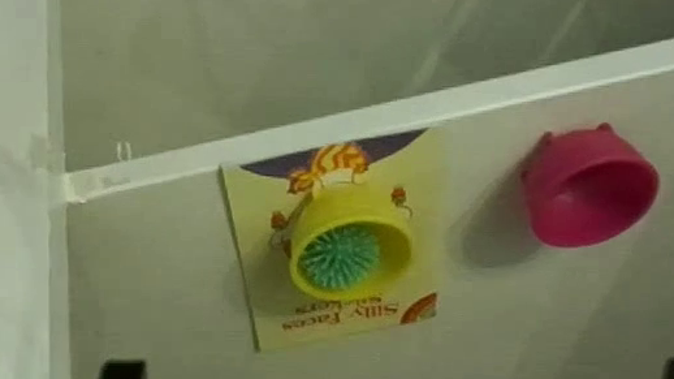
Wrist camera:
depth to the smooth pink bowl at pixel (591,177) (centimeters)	44.7
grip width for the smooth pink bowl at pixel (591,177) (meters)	0.058
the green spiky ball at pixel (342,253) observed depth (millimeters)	441
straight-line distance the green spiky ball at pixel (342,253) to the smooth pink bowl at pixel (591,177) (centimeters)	12.3
